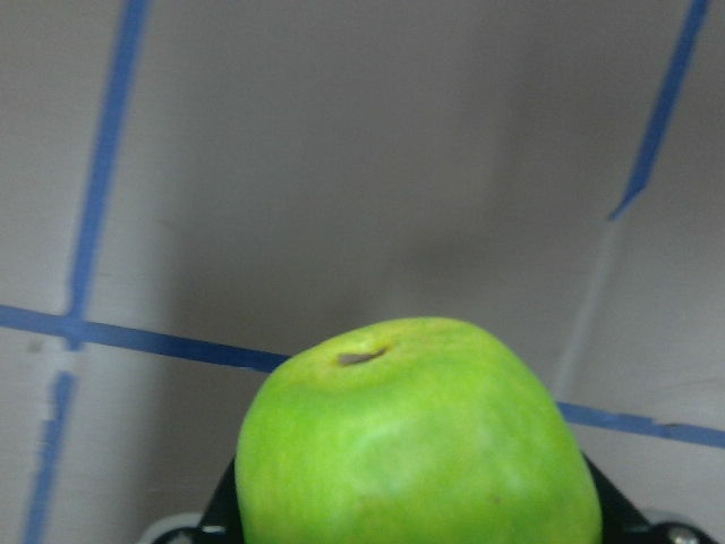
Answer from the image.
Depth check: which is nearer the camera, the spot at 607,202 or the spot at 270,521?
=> The spot at 270,521
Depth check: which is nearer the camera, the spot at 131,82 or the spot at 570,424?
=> The spot at 131,82
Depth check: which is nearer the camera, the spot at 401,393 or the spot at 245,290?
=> The spot at 401,393
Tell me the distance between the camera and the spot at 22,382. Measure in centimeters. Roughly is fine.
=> 24 cm
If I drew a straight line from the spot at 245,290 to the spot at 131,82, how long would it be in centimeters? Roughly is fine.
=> 10 cm
